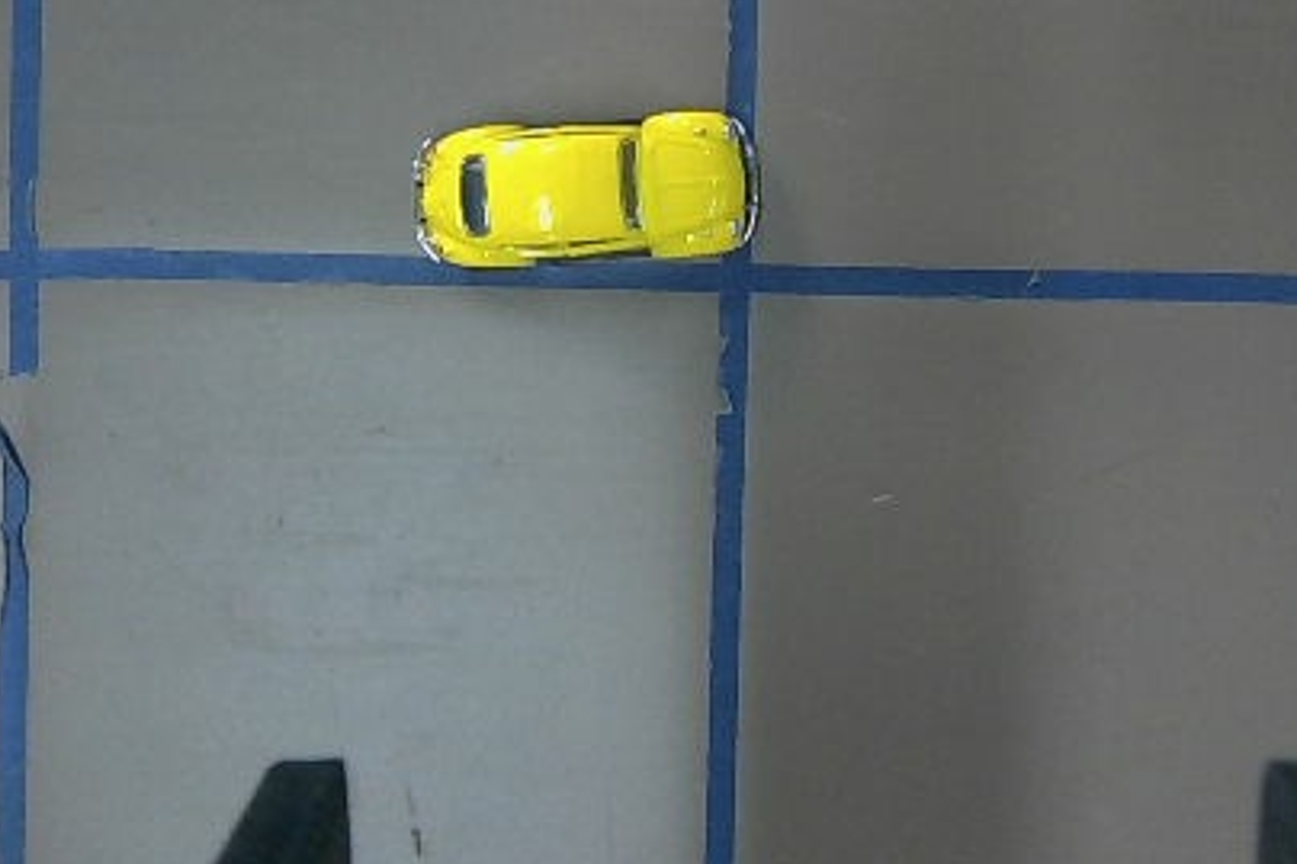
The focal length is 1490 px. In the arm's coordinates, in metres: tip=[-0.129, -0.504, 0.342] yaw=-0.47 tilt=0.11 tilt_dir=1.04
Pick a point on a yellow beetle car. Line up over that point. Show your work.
Yellow beetle car: at (515, 194)
Where the gripper would land: (708, 429)
Offset right in the image: about -0.061 m
Offset up in the image: about 0.079 m
Image right, in the arm's axes = (cos(yaw), sin(yaw)) = (cos(-0.47), sin(-0.47)) = (0.892, -0.453)
Image up, in the arm's axes = (-sin(yaw), cos(yaw)) = (0.453, 0.892)
Move = offset right * image right + offset up * image up = -0.061 * (0.892, -0.453) + 0.079 * (0.453, 0.892) = (-0.019, 0.098) m
Goal = tip + move = (-0.129, -0.504) + (-0.019, 0.098) = (-0.148, -0.406) m
Distance to move = sqrt((-0.019)^2 + 0.098^2) = 0.100 m
Lined up already (within 0.02 m)? 0.100 >= 0.02, so no
